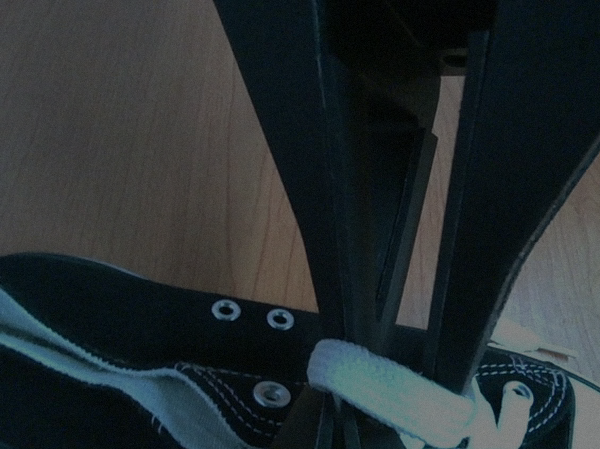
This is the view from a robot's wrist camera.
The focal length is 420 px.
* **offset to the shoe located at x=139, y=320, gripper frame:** 0.059 meters left, then 0.003 meters up, then 0.030 meters forward
